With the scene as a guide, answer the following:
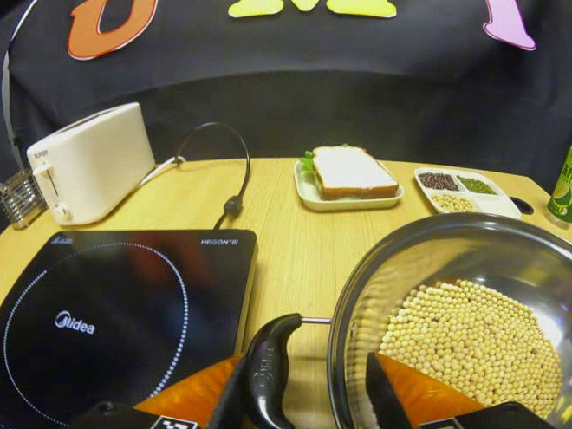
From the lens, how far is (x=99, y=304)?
0.557ft

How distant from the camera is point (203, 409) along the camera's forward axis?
0.077m

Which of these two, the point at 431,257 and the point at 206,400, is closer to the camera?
the point at 206,400

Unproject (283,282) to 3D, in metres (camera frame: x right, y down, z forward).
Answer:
(-0.003, 0.073, 0.258)

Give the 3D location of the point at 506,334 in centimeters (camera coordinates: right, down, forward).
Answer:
(17.9, 10.7, 15.2)

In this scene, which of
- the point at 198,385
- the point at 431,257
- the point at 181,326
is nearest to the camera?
the point at 198,385

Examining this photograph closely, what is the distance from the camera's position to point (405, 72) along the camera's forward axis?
477mm

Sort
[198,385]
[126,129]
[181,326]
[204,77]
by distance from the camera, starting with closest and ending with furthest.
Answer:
[198,385] < [181,326] < [126,129] < [204,77]

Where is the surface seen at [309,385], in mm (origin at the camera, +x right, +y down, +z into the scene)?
(14, 140, 165)

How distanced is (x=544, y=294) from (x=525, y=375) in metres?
0.097

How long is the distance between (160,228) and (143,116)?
0.374 m

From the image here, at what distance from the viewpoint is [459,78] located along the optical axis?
17.81 inches

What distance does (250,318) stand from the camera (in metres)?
0.221

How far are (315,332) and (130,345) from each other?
0.474 feet

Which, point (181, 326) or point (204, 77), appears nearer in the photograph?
point (181, 326)

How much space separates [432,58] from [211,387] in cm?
67.7

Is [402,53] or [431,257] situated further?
[402,53]

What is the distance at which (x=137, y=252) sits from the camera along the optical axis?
226 mm

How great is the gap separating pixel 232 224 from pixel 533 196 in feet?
1.806

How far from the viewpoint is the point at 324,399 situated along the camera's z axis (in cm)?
15.3

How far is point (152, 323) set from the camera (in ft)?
0.520

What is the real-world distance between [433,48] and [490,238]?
514 mm

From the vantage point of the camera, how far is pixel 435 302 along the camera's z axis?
0.624 ft
